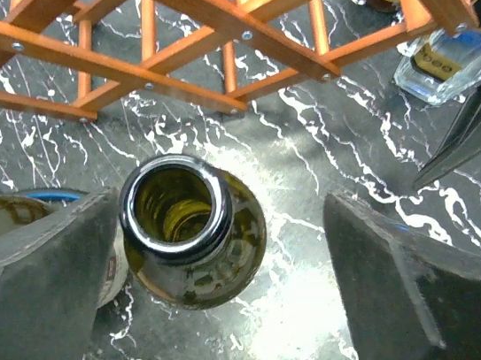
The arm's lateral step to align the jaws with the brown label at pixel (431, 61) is 7.9 inches right.
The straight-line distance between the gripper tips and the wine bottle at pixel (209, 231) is 2.3 inches.
